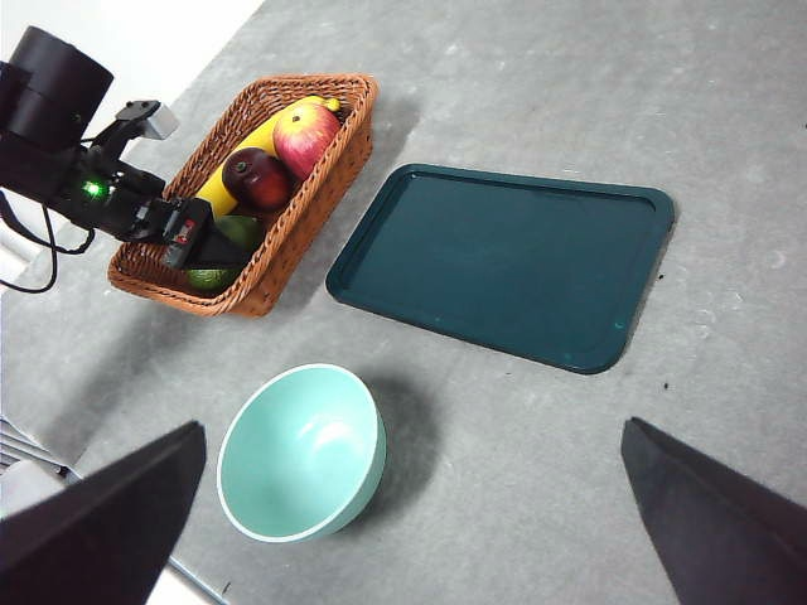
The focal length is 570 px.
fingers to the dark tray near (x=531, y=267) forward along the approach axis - 323 millimeters
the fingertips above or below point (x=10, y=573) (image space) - above
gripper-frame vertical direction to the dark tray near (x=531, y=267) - down
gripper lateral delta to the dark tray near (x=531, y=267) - right by 93 millimeters
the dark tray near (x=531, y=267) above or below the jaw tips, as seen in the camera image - above
